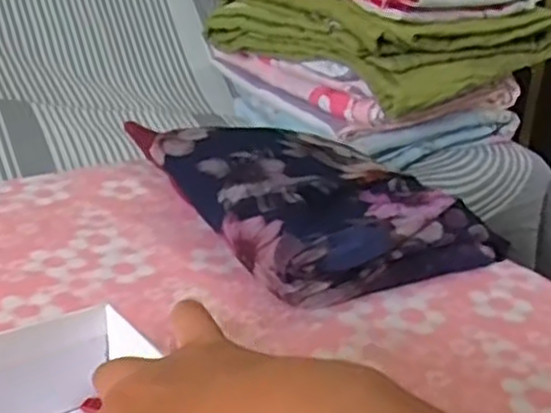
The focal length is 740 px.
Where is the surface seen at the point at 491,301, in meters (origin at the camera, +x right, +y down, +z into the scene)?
(0.159, 0.070, 0.540)

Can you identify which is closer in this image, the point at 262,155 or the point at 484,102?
the point at 262,155

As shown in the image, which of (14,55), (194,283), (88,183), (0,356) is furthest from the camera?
(14,55)

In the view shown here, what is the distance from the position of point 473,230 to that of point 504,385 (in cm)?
16.6

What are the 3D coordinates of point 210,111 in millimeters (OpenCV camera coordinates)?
(-124, -182, 1427)

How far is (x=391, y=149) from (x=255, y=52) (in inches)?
12.20

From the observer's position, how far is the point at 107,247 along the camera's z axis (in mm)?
588

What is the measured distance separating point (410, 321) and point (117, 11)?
3.818 feet

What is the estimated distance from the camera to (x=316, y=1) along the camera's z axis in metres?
1.137

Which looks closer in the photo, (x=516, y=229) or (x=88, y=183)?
(x=88, y=183)

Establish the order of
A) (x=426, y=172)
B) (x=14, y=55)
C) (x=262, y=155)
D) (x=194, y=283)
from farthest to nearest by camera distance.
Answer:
(x=14, y=55) > (x=426, y=172) > (x=262, y=155) > (x=194, y=283)

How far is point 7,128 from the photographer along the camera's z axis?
3.843 ft

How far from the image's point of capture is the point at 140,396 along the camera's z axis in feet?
0.831

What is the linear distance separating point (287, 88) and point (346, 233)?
0.757m

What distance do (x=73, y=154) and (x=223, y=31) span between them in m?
0.331

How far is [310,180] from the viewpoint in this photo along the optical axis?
1.953ft

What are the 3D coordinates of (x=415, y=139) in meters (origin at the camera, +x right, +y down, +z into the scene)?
(0.221, -0.106, 1.169)

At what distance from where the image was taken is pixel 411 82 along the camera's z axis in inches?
41.52

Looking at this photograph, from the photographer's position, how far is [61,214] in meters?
0.643

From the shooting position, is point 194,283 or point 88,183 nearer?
point 194,283

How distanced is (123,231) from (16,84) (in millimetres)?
746

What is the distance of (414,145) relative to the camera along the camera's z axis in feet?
3.840

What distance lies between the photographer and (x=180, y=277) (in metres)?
0.550
